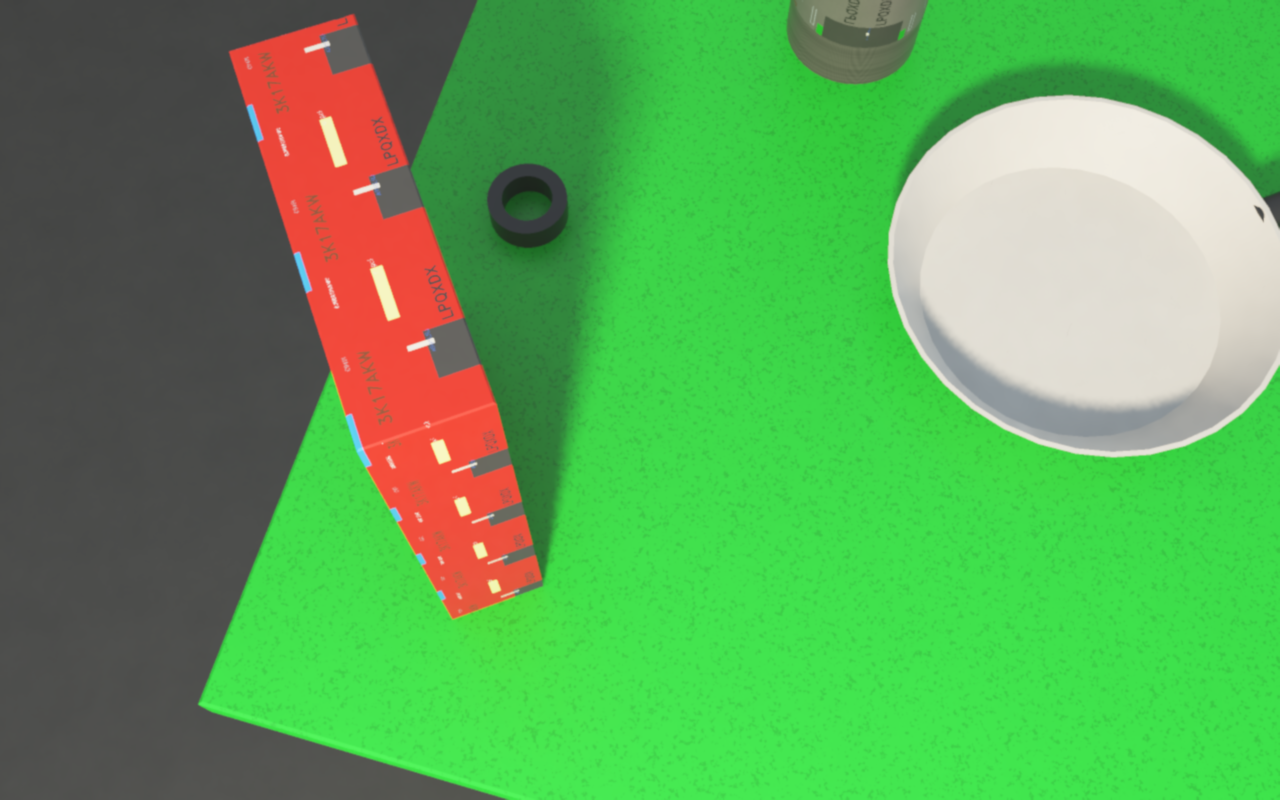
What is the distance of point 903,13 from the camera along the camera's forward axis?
0.847 metres

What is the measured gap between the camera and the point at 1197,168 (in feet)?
2.780

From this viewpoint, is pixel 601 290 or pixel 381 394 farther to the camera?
pixel 601 290

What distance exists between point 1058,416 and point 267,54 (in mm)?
500

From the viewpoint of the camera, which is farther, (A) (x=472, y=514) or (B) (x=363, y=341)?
(A) (x=472, y=514)

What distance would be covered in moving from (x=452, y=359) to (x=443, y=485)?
0.243 feet

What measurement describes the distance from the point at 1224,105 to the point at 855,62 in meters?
0.250

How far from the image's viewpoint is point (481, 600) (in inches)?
29.89

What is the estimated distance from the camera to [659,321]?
2.767 ft

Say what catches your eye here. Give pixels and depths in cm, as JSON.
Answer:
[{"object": "pan", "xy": [1089, 275], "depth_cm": 85.2}]

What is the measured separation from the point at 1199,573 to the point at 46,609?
4.525 feet

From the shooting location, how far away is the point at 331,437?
0.814 metres

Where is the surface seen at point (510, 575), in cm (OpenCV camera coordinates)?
(-7.0, 9.5, 73.5)

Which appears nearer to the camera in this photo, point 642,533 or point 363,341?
point 363,341

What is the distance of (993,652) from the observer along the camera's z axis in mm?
768

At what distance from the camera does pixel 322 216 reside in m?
0.544

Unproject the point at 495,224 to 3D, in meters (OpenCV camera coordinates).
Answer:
(-0.091, -0.110, 0.854)

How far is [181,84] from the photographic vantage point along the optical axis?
1.947m
